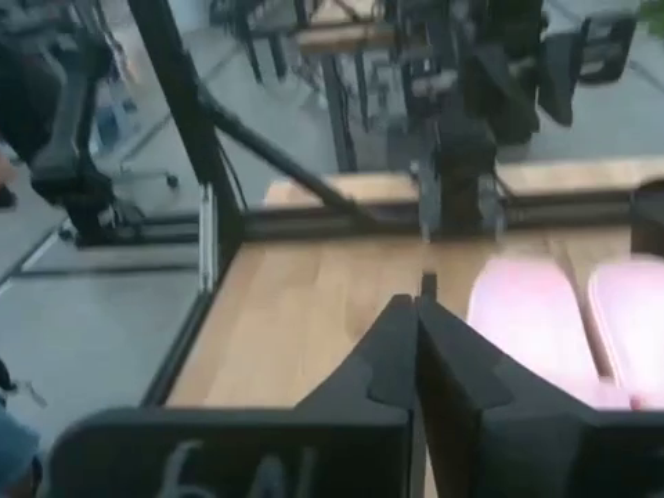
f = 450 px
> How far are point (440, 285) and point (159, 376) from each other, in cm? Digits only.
36.4
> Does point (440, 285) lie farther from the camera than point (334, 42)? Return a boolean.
false
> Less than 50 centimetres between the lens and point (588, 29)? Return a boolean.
true
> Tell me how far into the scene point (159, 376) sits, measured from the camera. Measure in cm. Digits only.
55.0
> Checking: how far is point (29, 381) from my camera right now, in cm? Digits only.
172.2
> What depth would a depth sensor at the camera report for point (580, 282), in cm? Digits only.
54.6
